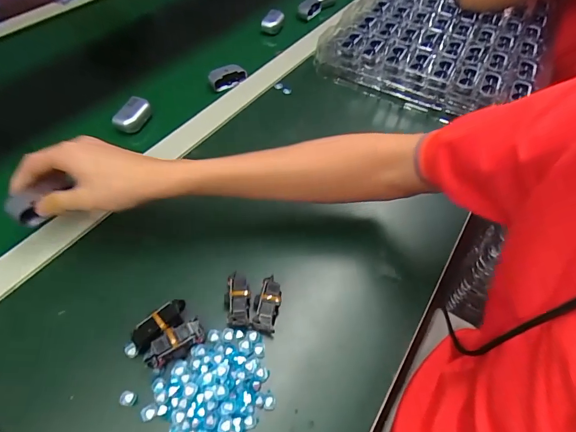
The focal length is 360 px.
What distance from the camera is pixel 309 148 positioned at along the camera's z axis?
1.192 feet

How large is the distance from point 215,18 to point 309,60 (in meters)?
0.50

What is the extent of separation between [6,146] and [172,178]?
22.28 inches

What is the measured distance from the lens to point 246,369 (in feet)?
1.06

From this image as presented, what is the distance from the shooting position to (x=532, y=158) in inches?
9.62

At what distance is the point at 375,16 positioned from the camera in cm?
64.4

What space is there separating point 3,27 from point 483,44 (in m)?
0.82

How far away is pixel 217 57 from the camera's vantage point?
2.474 ft

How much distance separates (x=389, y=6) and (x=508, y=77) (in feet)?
0.85

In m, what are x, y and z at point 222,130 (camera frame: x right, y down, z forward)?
(-0.094, -0.121, 0.518)

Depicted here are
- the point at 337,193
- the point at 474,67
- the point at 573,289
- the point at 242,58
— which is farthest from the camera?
the point at 242,58

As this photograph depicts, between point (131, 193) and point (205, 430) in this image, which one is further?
point (131, 193)

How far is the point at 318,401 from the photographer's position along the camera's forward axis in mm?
581

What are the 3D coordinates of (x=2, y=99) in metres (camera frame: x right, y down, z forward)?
(-0.520, -0.211, 0.671)

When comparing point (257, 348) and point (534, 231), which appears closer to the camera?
point (534, 231)

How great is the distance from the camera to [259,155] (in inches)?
14.46

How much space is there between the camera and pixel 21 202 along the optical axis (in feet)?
1.14

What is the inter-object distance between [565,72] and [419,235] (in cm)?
51.3

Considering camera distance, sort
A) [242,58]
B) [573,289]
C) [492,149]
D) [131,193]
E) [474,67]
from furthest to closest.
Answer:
[242,58] > [474,67] > [131,193] > [492,149] > [573,289]

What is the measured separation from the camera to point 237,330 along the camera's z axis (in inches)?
13.54

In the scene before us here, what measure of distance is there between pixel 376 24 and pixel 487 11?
9.00 inches

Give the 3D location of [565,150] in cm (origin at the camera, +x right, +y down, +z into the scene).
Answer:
(17.7, -4.2, 22.8)

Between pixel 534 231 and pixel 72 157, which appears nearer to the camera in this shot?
pixel 534 231
